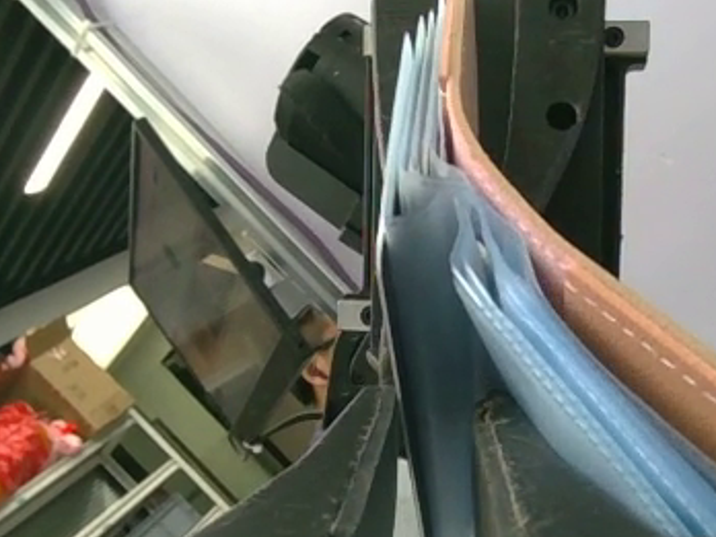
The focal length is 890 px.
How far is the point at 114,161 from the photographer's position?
436.5cm

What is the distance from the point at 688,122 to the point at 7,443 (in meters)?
3.720

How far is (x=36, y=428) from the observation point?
12.919 ft

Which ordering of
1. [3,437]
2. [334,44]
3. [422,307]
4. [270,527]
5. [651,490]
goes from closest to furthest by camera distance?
[270,527]
[651,490]
[422,307]
[334,44]
[3,437]

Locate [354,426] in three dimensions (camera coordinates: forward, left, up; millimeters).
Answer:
(121, 0, -22)

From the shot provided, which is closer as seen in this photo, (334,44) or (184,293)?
(334,44)

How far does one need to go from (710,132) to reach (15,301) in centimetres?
441.9

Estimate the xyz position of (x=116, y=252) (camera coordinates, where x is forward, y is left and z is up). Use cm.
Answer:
(476.9, 123.6, 8.0)

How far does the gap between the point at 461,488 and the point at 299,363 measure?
46.8 cm

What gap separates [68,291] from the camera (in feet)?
15.258

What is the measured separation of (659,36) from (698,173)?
0.098 metres

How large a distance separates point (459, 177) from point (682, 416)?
4.9cm

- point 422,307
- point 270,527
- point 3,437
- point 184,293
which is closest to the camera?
point 270,527

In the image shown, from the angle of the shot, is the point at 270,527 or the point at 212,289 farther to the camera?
the point at 212,289

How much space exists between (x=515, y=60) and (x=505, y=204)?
0.089 meters

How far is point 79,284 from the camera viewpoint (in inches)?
183.99

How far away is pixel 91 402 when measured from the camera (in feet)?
13.675

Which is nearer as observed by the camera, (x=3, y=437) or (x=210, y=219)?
(x=210, y=219)

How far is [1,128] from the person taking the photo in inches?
137.99

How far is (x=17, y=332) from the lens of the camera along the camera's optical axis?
177.90 inches

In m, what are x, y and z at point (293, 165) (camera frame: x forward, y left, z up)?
(0.350, 0.024, 0.039)

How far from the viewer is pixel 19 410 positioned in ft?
13.150

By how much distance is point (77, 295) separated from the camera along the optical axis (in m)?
4.655
